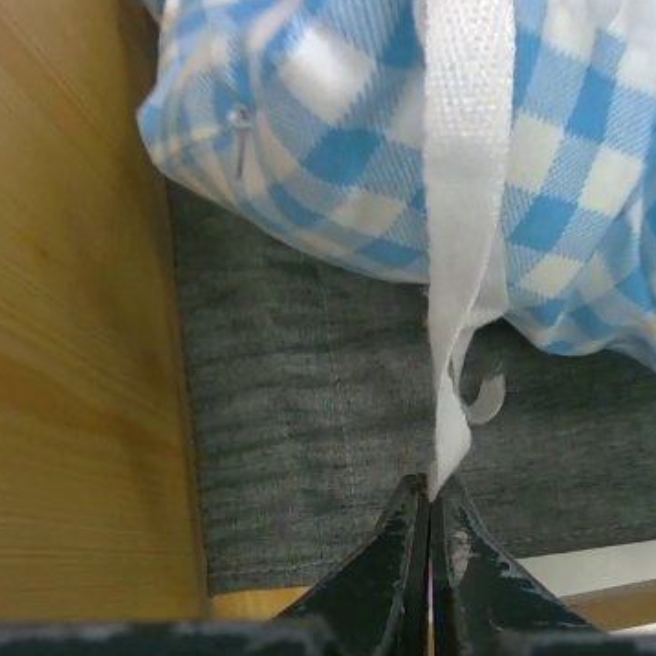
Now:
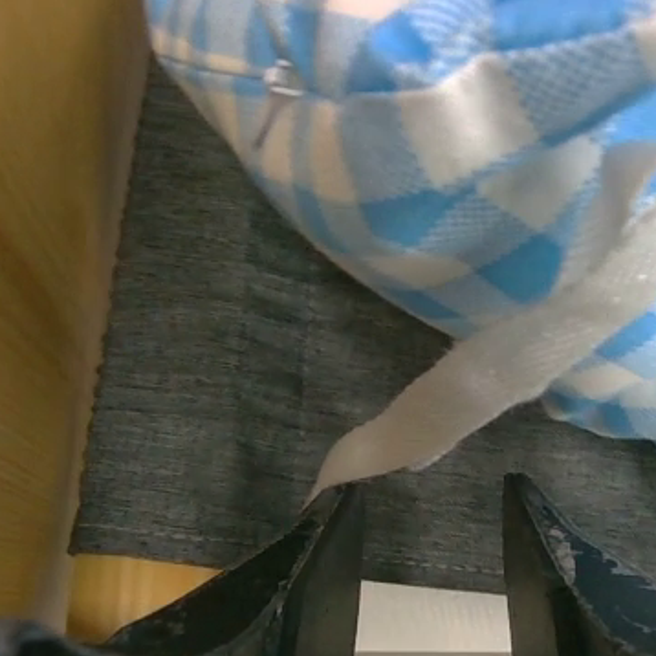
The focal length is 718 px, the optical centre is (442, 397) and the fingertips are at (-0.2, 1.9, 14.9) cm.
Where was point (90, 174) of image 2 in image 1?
[152, 325]
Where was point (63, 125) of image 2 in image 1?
[118, 309]
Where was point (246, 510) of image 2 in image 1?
[321, 539]
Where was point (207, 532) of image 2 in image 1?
[297, 561]
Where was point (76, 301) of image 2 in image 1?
[165, 422]
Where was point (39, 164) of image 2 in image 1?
[110, 349]
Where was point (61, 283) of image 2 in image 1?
[153, 416]
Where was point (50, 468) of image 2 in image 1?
[182, 544]
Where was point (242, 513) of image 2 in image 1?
[319, 542]
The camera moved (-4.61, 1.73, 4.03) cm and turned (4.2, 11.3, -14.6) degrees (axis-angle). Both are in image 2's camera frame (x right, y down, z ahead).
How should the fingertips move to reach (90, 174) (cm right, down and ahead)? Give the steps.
Same point in image 1: (152, 325)
Lens distortion: small
Corrected for the turn = (152, 325) rotated by (-4.2, -11.3, 14.6) degrees = (0, 276)
Parallax in y = 276 − 174 = 102 px
Pixels from centre = 276 − 397 = -121 px
Depth = (focal length × move down − pixels from centre × move ahead) / parallax = (718 × 1.73 − (-121) × 4.03) / 102 = (1242.14 − (-487.63)) / 102 = 1729.77 / 102 = 17.0 cm
Right of the camera = (x − centre x) × depth / focal length = (90 − 442) × 17.0 / 718 = -8.3 cm
Down from the camera = (y − centre y) × depth / focal length = (174 − 397) × 17.0 / 718 = -5.3 cm
From the fingertips = (right, down, depth) − fingertips = (-8.3, -5.3, 17.0) − (-0.2, 1.9, 14.9) = (-8.1, -7.2, 2.1) cm
Between the fingers? no
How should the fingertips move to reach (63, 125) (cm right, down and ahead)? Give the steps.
Same point in image 1: (118, 309)
Lens distortion: small
Corrected for the turn = (118, 309) rotated by (-4.2, -11.3, 14.6) degrees = (-34, 249)
Parallax in y = 249 − 125 = 124 px
Pixels from centre = 249 − 397 = -148 px
Depth = (focal length × move down − pixels from centre × move ahead) / parallax = (718 × 1.73 − (-148) × 4.03) / 124 = (1242.14 − (-596.44)) / 124 = 1838.58 / 124 = 14.8 cm
Right of the camera = (x − centre x) × depth / focal length = (63 − 442) × 14.8 / 718 = -7.8 cm
Down from the camera = (y − centre y) × depth / focal length = (125 − 397) × 14.8 / 718 = -5.6 cm
From the fingertips = (right, down, depth) − fingertips = (-7.8, -5.6, 14.8) − (-0.2, 1.9, 14.9) = (-7.6, -7.5, -0.1) cm
Between the fingers? no
